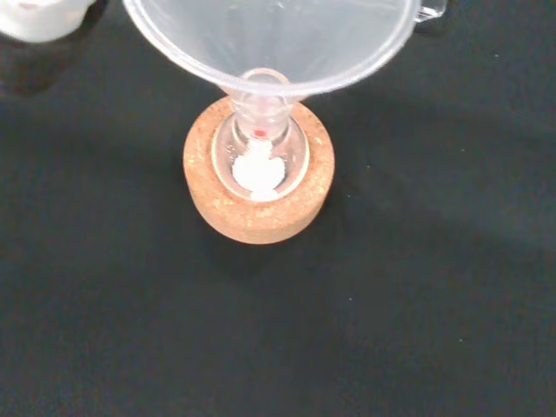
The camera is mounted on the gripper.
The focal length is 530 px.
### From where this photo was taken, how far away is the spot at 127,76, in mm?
approx. 319 mm

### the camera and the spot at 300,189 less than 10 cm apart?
no

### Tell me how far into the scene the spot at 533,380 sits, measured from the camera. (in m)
approx. 0.281 m

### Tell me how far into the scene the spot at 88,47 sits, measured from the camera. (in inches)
approx. 12.7 in

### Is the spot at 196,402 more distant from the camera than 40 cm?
no

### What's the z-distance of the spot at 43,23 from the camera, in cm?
approx. 31.8 cm

